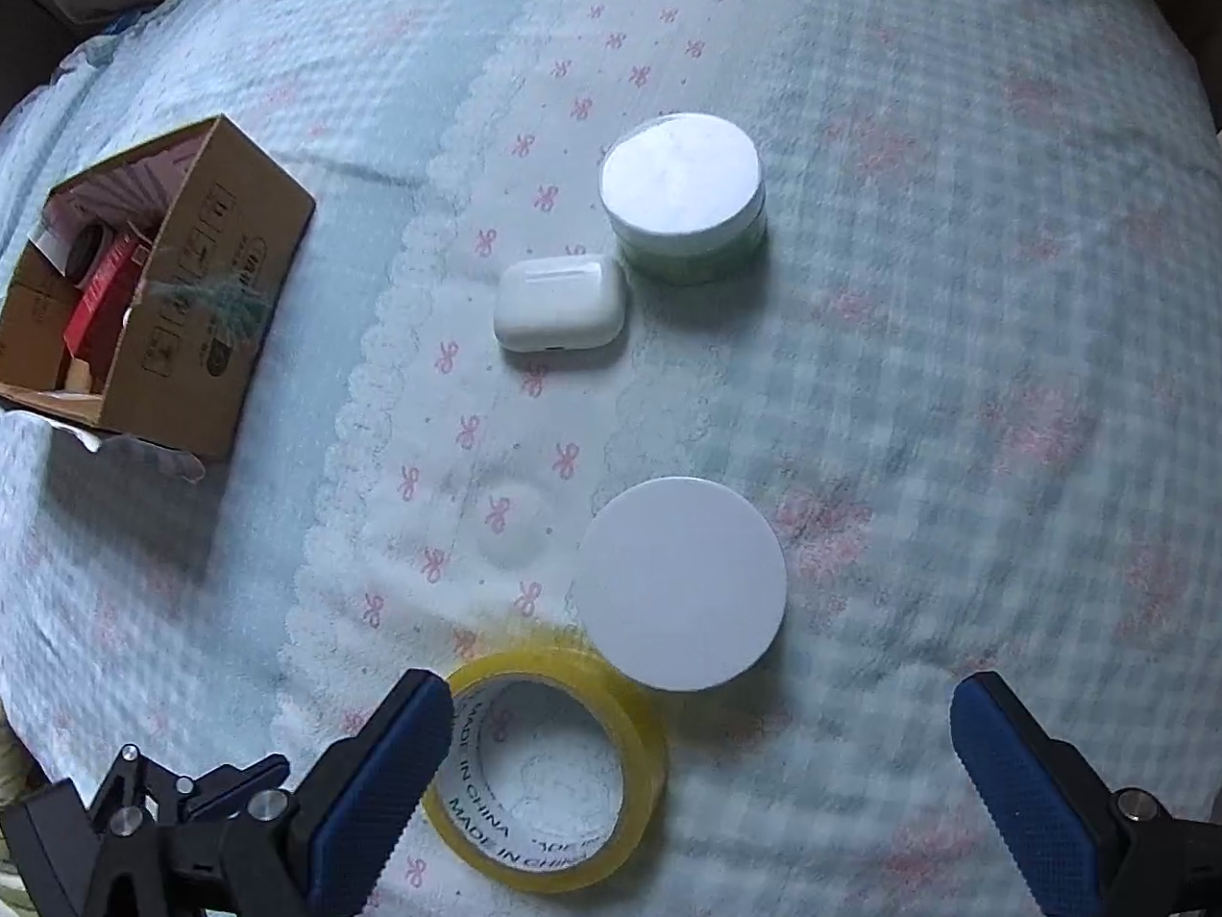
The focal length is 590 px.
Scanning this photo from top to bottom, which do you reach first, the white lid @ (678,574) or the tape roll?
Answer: The white lid
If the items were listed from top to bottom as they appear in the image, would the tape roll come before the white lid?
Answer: No
